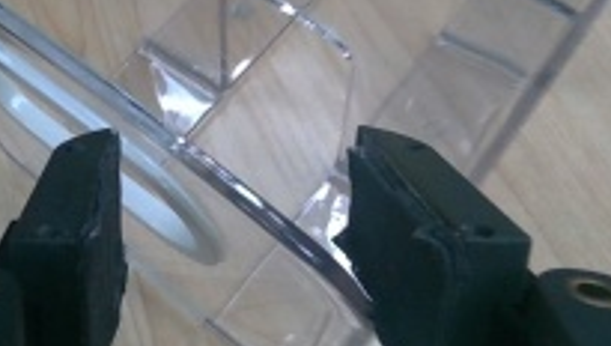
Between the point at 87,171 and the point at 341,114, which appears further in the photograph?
the point at 341,114

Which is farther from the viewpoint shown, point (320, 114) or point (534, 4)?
point (534, 4)

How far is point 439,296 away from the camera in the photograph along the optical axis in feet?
0.256

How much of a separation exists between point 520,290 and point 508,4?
24.1 centimetres

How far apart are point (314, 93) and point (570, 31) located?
111mm

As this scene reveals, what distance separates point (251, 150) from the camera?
259 mm

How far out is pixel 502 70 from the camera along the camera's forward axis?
10.97 inches

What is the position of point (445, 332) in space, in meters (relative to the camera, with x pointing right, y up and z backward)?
(0.015, -0.018, -0.079)

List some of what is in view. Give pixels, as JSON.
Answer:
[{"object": "slotted wall", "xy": [7, 87]}]

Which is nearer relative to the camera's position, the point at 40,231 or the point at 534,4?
the point at 40,231

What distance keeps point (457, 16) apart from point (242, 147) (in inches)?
4.39

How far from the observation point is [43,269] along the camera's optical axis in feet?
0.222

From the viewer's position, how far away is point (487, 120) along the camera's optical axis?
0.267 m

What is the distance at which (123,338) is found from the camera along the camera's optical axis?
0.226 meters

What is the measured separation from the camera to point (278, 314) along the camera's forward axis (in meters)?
0.233

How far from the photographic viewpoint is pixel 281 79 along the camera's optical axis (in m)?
0.274

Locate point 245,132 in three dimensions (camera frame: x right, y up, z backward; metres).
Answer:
(-0.025, 0.016, -0.262)
